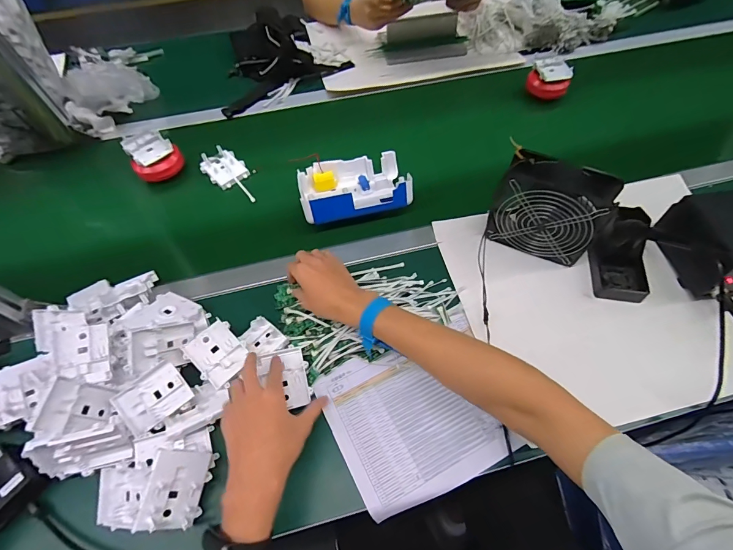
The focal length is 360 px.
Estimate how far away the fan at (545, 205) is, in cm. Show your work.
Opposite edges: (496, 189), (599, 225)
True size ≈ 16.7 cm
Size in the image = √((599 − 496)² + (225 − 189)²) = 109 px
Depth = focal length × true size / size in the image = 360 × 16.7 / 109 = 55.2 cm
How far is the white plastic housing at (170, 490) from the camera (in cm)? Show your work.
Opposite edges: (175, 449), (175, 529)
True size ≈ 9.3 cm
Size in the image = 529 − 449 = 80 px
Depth = focal length × true size / size in the image = 360 × 9.3 / 80 = 41.9 cm
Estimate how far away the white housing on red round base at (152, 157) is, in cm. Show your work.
Opposite edges: (142, 132), (167, 181)
True size ≈ 10.4 cm
Size in the image = √((167 − 142)² + (181 − 132)²) = 55 px
Depth = focal length × true size / size in the image = 360 × 10.4 / 55 = 68.1 cm
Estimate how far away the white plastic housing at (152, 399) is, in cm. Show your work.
Opposite edges: (122, 421), (183, 377)
True size ≈ 9.7 cm
Size in the image = √((183 − 122)² + (421 − 377)²) = 75 px
Depth = focal length × true size / size in the image = 360 × 9.7 / 75 = 46.6 cm
